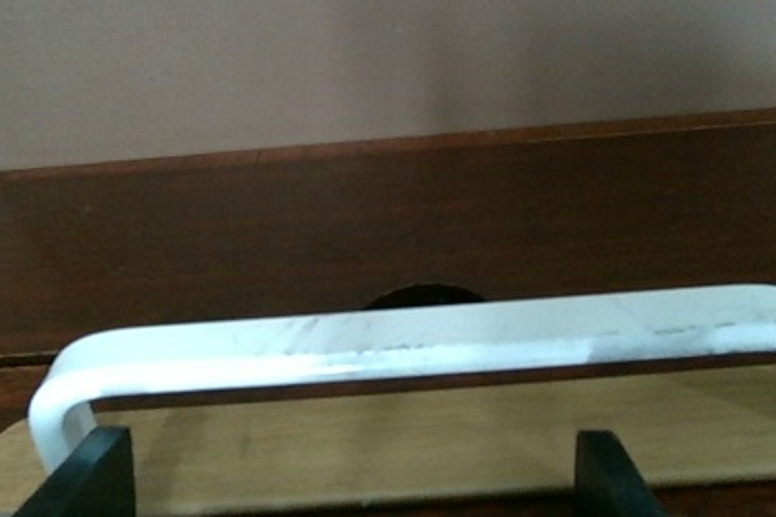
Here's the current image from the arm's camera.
(1) Relative to the TCP, is the white U-shaped bar handle at (717,319) off to the right?
Solution: Yes.
(2) Tell me whether the white U-shaped bar handle at (717,319) is above or below the gripper axis in the wrist view, and how far. Report lengths in centimetres. Reply in plain English.
Solution: In tool coordinates, the vertical delta from the gripper's pointing axis to the white U-shaped bar handle at (717,319) is 3.9 cm up.
